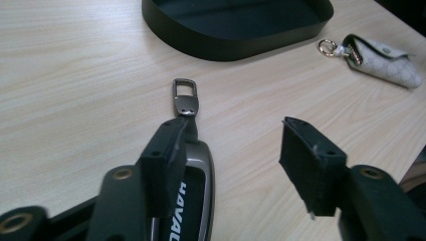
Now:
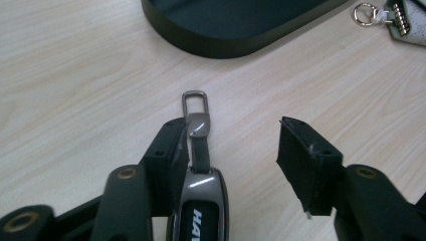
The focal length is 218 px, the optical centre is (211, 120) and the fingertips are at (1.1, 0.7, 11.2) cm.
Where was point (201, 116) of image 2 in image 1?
[190, 98]
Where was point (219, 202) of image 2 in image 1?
[205, 171]
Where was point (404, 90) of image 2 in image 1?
[364, 106]
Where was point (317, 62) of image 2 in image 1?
[293, 75]
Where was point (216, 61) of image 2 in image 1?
[205, 62]
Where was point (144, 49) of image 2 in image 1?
[140, 43]
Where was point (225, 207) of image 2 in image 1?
[211, 179]
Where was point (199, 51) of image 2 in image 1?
[190, 50]
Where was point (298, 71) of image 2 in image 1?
[277, 79]
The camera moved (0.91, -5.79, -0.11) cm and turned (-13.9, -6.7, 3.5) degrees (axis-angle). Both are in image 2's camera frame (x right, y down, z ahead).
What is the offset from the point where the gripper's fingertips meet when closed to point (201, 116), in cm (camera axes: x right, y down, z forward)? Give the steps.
Same point in image 1: (190, 98)
Lens distortion: small
With the camera's turn undone = (190, 98) rotated by (13.9, 6.7, -3.5) degrees = (212, 43)
Shift in y = 43 - 116 = -73 px
Pixels from centre = 43 - 120 = -77 px
Depth = (focal length · move down - pixels from centre · move ahead) / shift = (218 · (-5.79) - (-77) · (-0.11)) / (-73) = (-1262.22 - 8.47) / (-73) = -1270.69 / (-73) = 17.4 cm
Right of the camera = (x - centre x) · depth / focal length = (201 - 211) · 17.4 / 218 = -0.8 cm
Down from the camera = (y - centre y) · depth / focal length = (116 - 120) · 17.4 / 218 = -0.3 cm
From the fingertips = (right, down, depth) - fingertips = (-0.8, -0.3, 17.4) - (1.1, 0.7, 11.2) = (-1.9, -1.0, 6.2) cm
If I closed now, would that point be between the fingertips? no
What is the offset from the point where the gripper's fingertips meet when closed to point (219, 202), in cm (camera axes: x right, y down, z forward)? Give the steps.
Same point in image 1: (205, 171)
Lens distortion: small
With the camera's turn undone = (205, 171) rotated by (13.9, 6.7, -3.5) degrees = (232, 117)
Shift in y = 117 - 202 = -85 px
Pixels from centre = 117 - 120 = -3 px
Depth = (focal length · move down - pixels from centre · move ahead) / shift = (218 · (-5.79) - (-3) · (-0.11)) / (-85) = (-1262.22 - 0.33) / (-85) = -1262.55 / (-85) = 14.9 cm
Right of the camera = (x - centre x) · depth / focal length = (219 - 211) · 14.9 / 218 = 0.5 cm
Down from the camera = (y - centre y) · depth / focal length = (202 - 120) · 14.9 / 218 = 5.6 cm
From the fingertips = (right, down, depth) - fingertips = (0.5, 5.6, 14.9) - (1.1, 0.7, 11.2) = (-0.6, 4.9, 3.7) cm
If I closed now, would that point be between the fingertips? no
